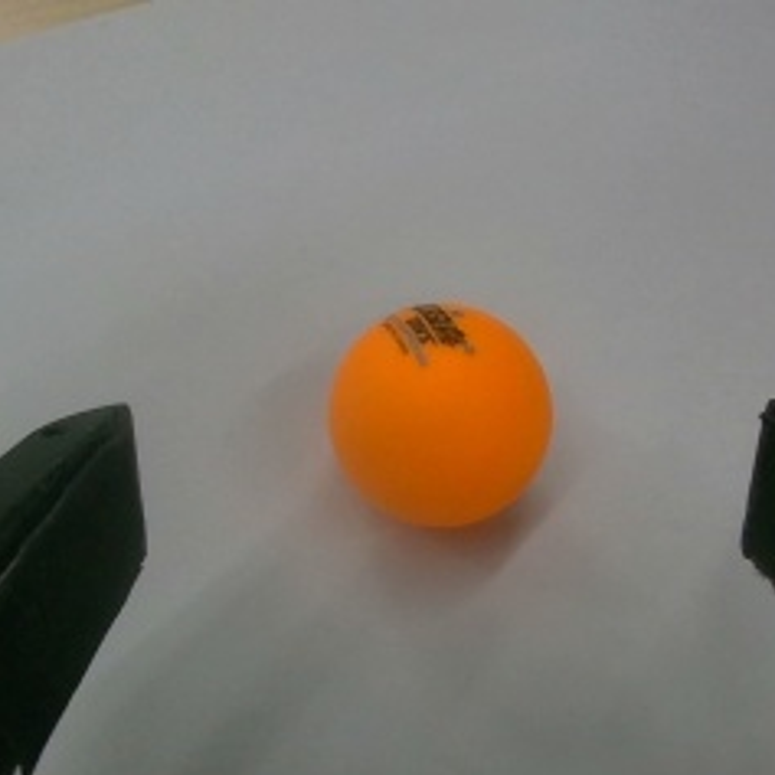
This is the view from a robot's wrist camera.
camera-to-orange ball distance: 11 centimeters
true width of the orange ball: 4 centimeters
